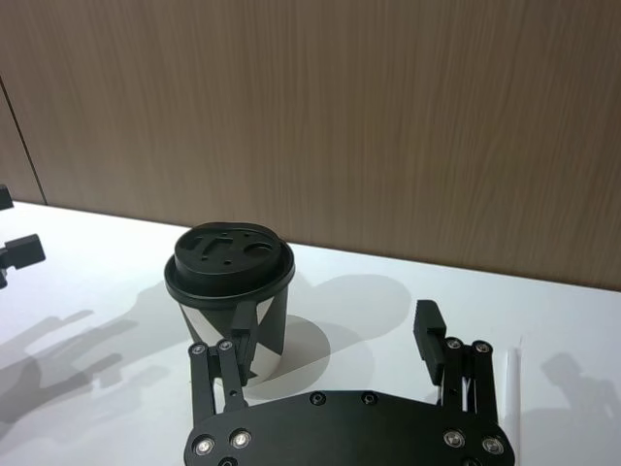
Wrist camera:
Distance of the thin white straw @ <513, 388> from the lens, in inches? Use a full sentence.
In this image, the depth of the thin white straw @ <513, 388> is roughly 11 inches.
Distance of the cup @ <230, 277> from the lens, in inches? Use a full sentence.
In this image, the depth of the cup @ <230, 277> is roughly 9 inches.
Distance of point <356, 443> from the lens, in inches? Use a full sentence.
In this image, the depth of point <356, 443> is roughly 4 inches.
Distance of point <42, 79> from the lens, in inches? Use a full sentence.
In this image, the depth of point <42, 79> is roughly 19 inches.
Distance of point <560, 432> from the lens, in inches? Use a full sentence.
In this image, the depth of point <560, 432> is roughly 10 inches.
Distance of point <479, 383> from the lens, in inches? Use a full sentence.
In this image, the depth of point <479, 383> is roughly 5 inches.
